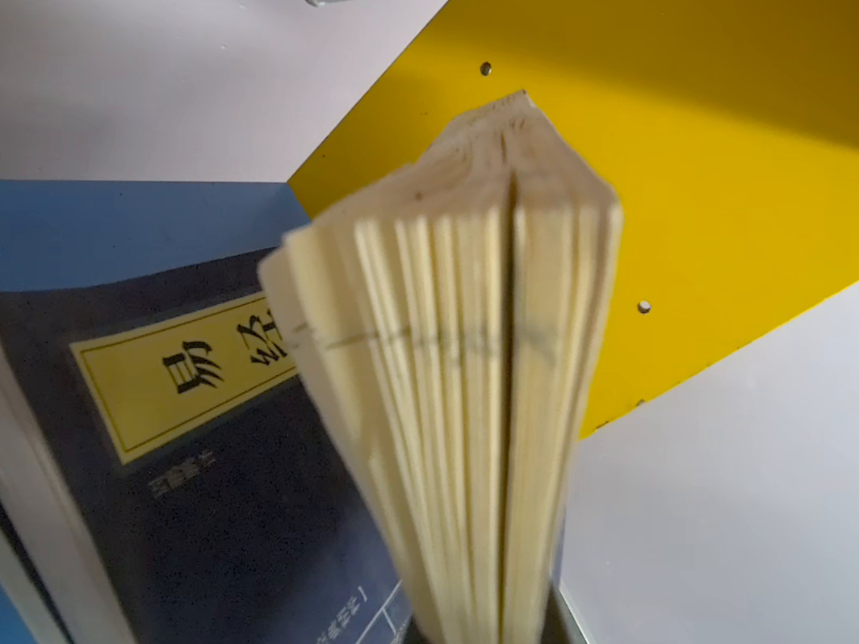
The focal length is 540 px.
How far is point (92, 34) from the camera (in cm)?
30.3
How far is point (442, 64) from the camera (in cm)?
25.8
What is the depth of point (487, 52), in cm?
25.0
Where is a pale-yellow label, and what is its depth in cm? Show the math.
Pixel: (169, 374)
Edge pixels: (167, 320), (210, 419)
Apparent size = √((210 - 167)² + (419 - 320)²) = 108 px
Physical size ≈ 2.9 cm
Depth = focal length · physical size / apparent size = 540 · 2.9 / 108 = 14.5 cm
